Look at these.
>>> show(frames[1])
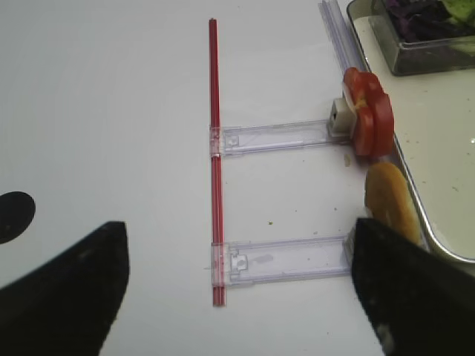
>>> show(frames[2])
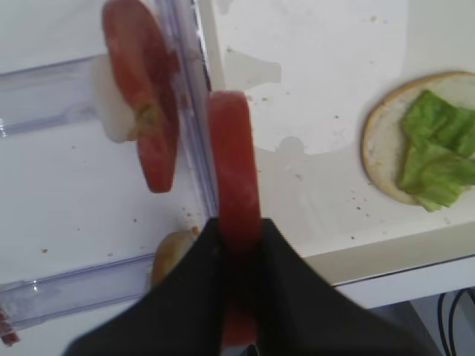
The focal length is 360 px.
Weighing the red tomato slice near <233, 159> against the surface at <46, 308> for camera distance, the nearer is the red tomato slice near <233, 159>.
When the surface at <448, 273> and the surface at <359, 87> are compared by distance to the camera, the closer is the surface at <359, 87>.
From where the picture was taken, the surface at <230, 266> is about 10.2 cm away.
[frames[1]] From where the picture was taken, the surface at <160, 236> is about 35.6 cm away.
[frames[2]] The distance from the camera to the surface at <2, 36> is 19.6 cm.
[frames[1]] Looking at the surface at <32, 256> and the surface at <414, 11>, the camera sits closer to the surface at <32, 256>.
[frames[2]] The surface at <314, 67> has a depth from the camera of 21.6 cm.
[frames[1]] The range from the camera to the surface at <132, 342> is 30.6 cm.
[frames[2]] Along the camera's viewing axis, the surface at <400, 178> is 23.3 cm out.
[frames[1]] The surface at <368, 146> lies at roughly 34.3 cm from the camera.
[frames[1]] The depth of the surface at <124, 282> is 11.7 cm.
